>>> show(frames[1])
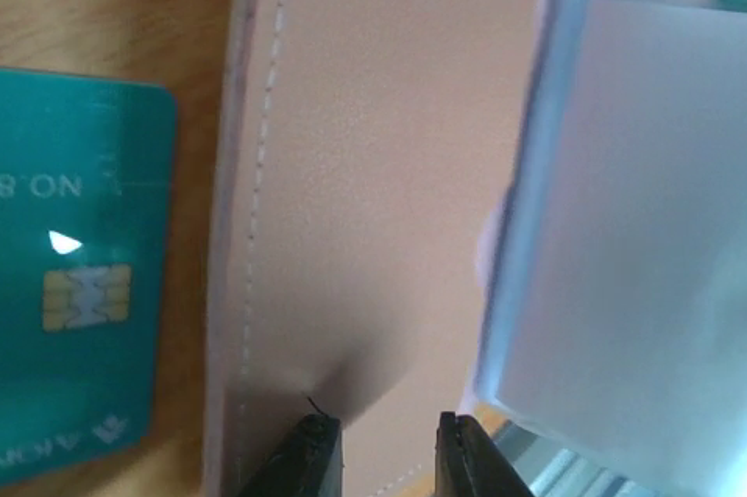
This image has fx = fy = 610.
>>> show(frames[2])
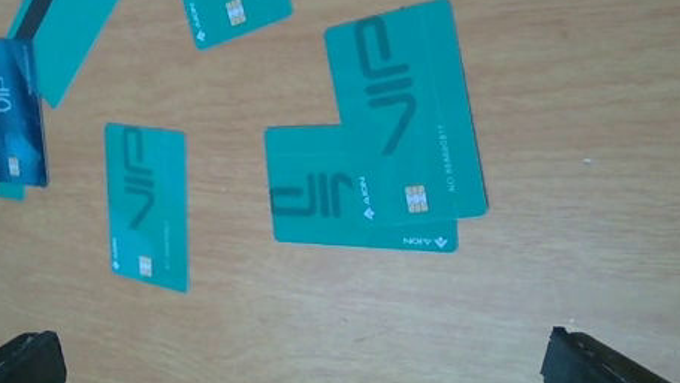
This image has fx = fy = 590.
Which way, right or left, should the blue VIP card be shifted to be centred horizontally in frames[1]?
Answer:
right
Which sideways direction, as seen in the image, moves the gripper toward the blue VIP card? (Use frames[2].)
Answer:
left
